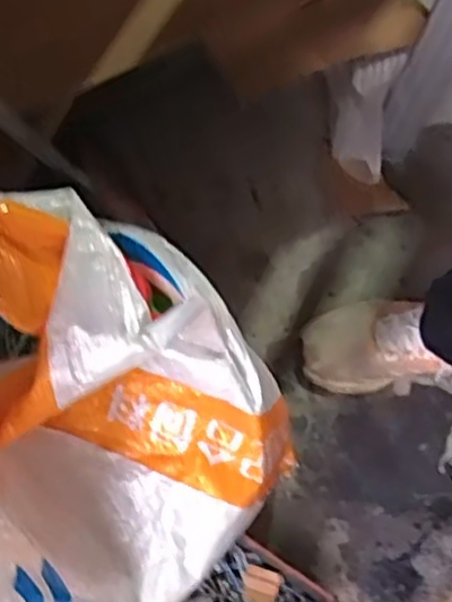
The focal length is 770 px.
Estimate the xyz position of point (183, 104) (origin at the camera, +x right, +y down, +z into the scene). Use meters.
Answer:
(-0.049, -0.212, 0.898)

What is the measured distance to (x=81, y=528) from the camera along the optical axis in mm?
539

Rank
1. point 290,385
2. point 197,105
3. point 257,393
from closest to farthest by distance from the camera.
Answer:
1. point 257,393
2. point 197,105
3. point 290,385

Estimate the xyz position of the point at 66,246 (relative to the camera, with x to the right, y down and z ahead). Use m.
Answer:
(-0.098, -0.032, 0.479)

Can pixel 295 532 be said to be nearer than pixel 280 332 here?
Yes

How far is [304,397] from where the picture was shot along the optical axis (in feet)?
3.31

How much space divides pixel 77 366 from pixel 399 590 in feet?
2.05

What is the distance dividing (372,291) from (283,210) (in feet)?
0.54

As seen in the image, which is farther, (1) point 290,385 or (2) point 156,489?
(1) point 290,385

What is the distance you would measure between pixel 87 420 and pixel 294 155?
60.3 centimetres

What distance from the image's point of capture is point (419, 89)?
1113 millimetres

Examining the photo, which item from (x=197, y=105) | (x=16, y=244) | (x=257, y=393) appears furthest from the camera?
(x=197, y=105)

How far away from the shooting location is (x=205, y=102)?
0.92 metres

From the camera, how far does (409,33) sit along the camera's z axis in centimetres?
116.2

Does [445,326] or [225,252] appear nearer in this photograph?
[445,326]

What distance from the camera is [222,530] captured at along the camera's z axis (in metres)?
0.56

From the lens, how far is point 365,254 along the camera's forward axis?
1.13 m

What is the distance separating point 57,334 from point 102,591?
0.629ft

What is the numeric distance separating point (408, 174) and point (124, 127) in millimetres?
482

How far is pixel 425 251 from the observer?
114.5 centimetres

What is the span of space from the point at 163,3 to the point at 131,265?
418mm

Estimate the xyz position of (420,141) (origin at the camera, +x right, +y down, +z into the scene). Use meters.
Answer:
(0.273, -0.219, 1.183)

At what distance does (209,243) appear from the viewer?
3.507ft
